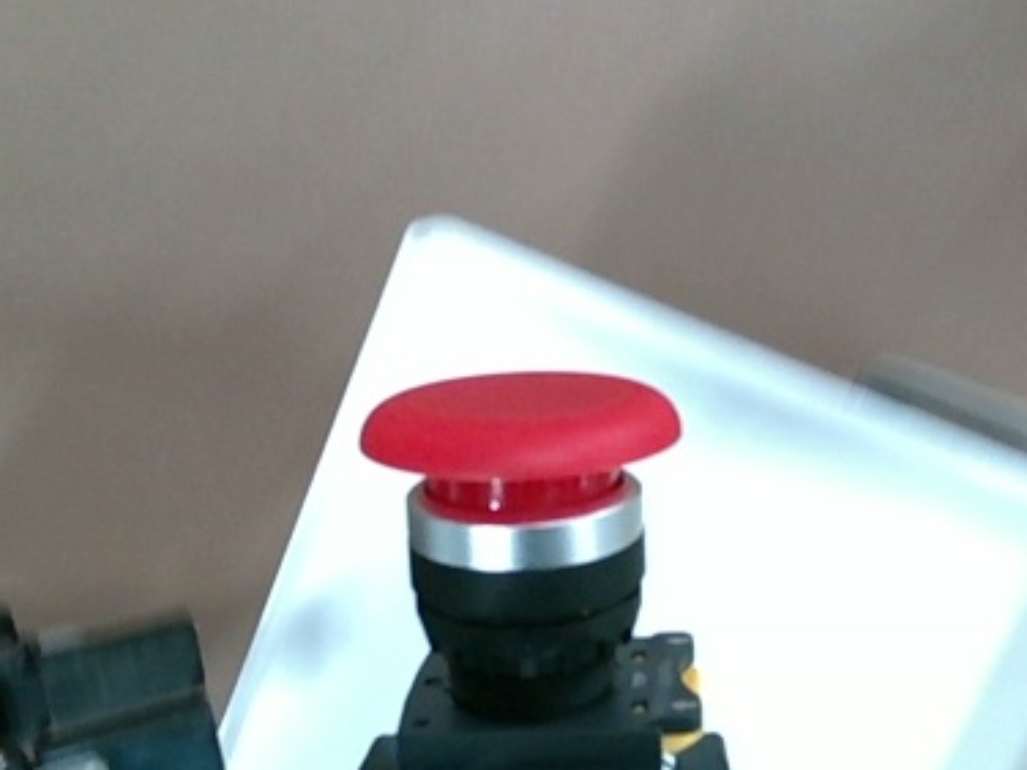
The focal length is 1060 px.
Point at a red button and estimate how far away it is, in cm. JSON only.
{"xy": [520, 432], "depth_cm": 12.8}
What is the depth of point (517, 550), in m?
0.127
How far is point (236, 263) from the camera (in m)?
0.410
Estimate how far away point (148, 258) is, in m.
0.407
